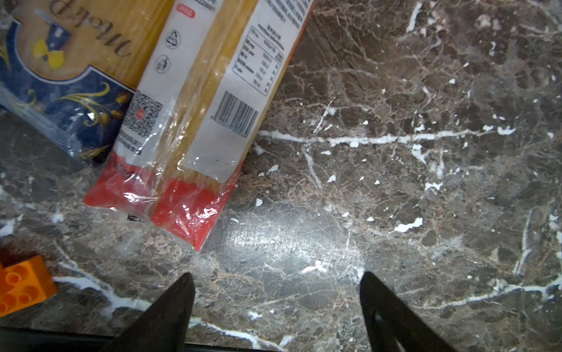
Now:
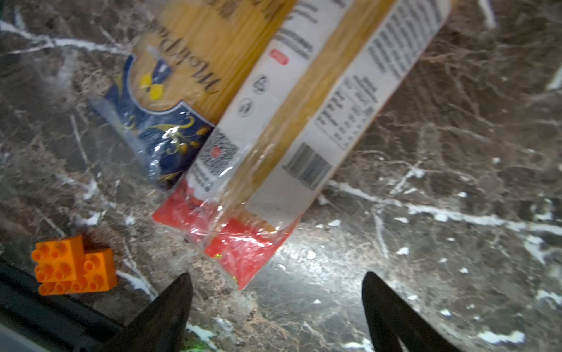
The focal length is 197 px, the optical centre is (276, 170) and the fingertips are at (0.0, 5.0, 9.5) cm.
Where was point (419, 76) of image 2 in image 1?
[318, 29]
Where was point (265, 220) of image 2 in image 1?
[207, 175]
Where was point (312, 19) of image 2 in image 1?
out of view
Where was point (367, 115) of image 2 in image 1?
[278, 61]
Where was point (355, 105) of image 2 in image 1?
[265, 52]
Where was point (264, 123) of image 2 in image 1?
[183, 76]
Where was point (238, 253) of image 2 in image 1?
[187, 214]
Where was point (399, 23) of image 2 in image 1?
out of view
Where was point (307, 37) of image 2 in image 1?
out of view
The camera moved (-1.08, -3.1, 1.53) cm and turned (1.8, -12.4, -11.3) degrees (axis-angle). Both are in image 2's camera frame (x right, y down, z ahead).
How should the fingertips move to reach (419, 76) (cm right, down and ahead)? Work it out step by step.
Match in image 1: (318, 29)
Lens distortion: small, but non-square pixels can throw off triangulation
Depth ~ 14.0 cm
Right of the camera ~ 10.2 cm
Down from the camera ~ -6.2 cm
Offset = (right, down, depth) - fingertips = (10.2, -6.2, 14.0) - (0.0, 5.0, 9.5) = (10.2, -11.2, 4.5) cm
Would the fingertips close on that exact spot? no
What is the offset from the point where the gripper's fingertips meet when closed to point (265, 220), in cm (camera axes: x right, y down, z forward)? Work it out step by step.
Match in image 1: (207, 175)
Lens distortion: small
Without the rotation = (207, 175) rotated by (-1.8, 12.4, 11.3) degrees = (252, 172)
Disparity in y = 172 - 220 = -48 px
Pixels from centre = 172 - 170 = 2 px
Depth = (focal length * move down - pixels from centre * move ahead) / disparity = (197 * (-3.1) - 2 * 1.53) / (-48) = (-610.7 - 3.06) / (-48) = -613.76 / (-48) = 12.8 cm
Right of the camera ~ -0.7 cm
Down from the camera ~ 3.0 cm
Offset = (right, down, depth) - fingertips = (-0.7, 3.0, 12.8) - (0.0, 5.0, 9.5) = (-0.7, -2.0, 3.3) cm
Would the fingertips close on that exact spot? no
